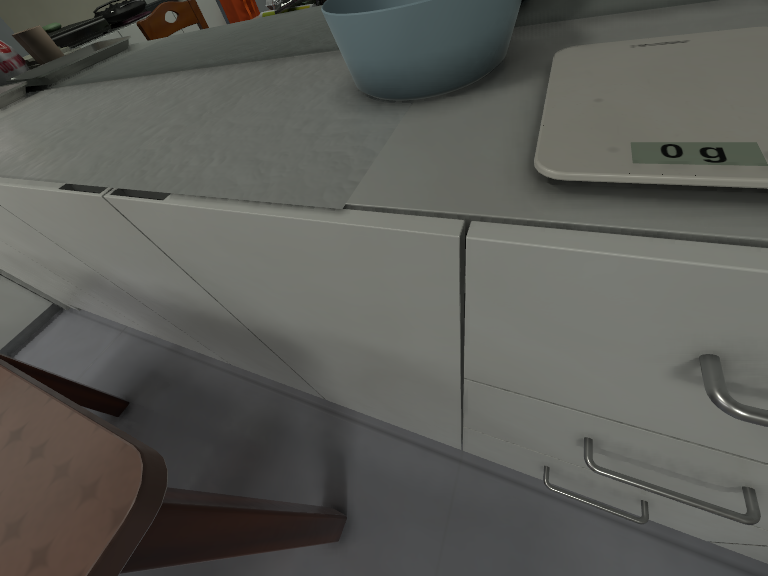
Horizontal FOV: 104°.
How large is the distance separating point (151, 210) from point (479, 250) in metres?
0.363

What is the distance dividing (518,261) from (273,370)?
0.839 metres

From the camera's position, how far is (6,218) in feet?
2.023

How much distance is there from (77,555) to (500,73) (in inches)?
22.37

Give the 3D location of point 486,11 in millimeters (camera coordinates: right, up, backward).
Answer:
(93, 252, -277)

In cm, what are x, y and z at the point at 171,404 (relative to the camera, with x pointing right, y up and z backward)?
(-80.4, -44.1, -115.1)

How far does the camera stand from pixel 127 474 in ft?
0.796

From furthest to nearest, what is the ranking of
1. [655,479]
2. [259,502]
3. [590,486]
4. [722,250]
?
[590,486] > [259,502] > [655,479] > [722,250]

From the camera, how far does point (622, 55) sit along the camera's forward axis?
272 millimetres

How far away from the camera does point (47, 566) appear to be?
0.703 feet

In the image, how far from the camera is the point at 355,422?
97.5 cm

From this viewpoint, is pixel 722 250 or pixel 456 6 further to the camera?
pixel 456 6

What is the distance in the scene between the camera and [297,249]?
29.7cm

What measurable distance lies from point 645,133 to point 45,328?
2.383m

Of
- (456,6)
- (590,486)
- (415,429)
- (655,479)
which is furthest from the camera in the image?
(415,429)

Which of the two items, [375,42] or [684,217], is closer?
[684,217]

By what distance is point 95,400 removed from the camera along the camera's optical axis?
1.081 metres

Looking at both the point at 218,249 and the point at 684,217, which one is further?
the point at 218,249

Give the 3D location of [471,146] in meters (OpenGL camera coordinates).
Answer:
(0.076, 0.123, -0.265)

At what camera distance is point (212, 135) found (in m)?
0.404

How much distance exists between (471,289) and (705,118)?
0.184 m

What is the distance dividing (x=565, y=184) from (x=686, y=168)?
60 millimetres

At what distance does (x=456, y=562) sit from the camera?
0.730 m
